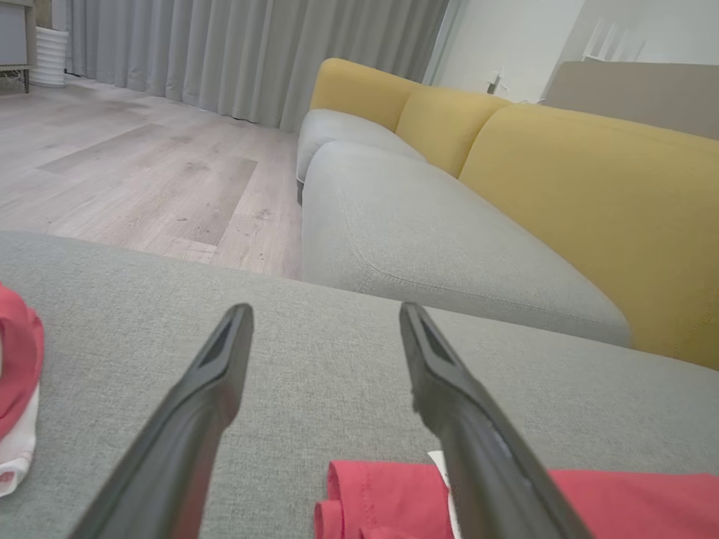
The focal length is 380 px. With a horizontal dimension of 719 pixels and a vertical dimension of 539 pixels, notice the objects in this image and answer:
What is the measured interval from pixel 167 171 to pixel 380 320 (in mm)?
1591

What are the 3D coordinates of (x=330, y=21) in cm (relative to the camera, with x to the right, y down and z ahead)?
(-24.2, -203.5, 313.0)

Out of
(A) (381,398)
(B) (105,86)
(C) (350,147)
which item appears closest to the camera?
(A) (381,398)

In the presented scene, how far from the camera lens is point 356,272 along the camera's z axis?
1.959 ft

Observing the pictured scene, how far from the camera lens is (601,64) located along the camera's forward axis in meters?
1.461

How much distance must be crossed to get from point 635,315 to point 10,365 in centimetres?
92.4

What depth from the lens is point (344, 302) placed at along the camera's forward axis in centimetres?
38.8

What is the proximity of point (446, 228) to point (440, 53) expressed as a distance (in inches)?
116.70

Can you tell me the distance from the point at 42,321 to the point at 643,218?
984 millimetres

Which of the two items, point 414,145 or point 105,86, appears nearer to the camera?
point 414,145

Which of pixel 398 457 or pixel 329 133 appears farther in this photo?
pixel 329 133

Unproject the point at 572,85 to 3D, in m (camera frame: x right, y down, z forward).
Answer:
(0.844, -0.733, 1.588)

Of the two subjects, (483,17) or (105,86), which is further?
(105,86)

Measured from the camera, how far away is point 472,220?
2.884 feet

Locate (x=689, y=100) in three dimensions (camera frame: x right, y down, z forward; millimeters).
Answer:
(905, -465, 1098)

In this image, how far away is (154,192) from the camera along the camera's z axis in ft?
4.526

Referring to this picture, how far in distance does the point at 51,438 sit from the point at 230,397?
6.28 inches

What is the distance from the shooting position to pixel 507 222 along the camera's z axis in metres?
1.021

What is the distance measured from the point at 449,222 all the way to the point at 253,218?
0.885m

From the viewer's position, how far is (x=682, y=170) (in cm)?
76.9

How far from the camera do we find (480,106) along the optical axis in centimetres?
166.6

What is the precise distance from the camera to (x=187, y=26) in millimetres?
2952

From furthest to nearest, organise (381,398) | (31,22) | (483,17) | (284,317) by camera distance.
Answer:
(483,17), (31,22), (284,317), (381,398)
